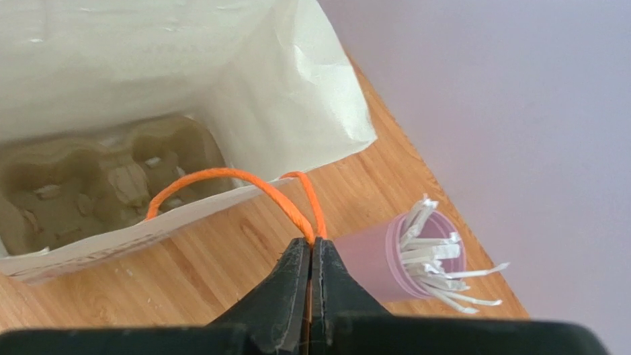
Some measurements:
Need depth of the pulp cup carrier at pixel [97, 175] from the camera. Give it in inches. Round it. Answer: 16 inches.
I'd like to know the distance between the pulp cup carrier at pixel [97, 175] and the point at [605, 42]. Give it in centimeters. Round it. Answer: 56 centimeters.
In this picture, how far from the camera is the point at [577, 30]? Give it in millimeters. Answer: 513 millimeters.
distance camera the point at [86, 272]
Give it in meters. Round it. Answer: 0.46 meters.
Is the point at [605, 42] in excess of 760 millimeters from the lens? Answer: No.
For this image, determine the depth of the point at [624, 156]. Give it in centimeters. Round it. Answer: 54 centimeters.
